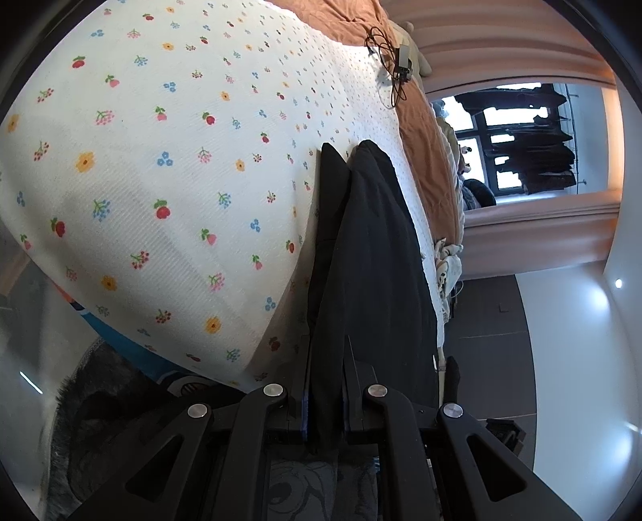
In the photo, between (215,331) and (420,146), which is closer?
(215,331)

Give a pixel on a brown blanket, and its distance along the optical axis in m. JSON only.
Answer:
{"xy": [429, 160], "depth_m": 0.847}

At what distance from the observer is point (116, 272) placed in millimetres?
66

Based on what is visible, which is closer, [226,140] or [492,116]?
[226,140]

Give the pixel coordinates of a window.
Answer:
[508, 117]

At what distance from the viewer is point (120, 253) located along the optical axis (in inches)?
2.55

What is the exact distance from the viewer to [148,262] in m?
0.074

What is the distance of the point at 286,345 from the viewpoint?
0.136 metres

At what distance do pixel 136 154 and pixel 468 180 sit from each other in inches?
105.02

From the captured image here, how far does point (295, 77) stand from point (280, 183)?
0.140m

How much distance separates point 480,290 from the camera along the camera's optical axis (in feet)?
6.594

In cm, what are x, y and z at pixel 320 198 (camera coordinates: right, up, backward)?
(-0.1, 6.3, -18.8)

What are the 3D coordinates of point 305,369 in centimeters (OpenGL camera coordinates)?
(-0.7, -3.4, -8.8)

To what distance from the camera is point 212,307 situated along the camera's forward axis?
0.099 metres

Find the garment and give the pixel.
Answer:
[373, 257]

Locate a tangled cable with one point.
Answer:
[393,68]

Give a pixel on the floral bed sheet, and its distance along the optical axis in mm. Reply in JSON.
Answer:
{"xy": [169, 168], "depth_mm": 77}

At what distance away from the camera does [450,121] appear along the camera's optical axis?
6.361ft

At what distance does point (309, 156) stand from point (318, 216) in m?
0.054

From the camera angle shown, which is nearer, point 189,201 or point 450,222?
point 189,201

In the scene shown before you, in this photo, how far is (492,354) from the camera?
5.124ft

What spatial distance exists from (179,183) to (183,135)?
25 millimetres
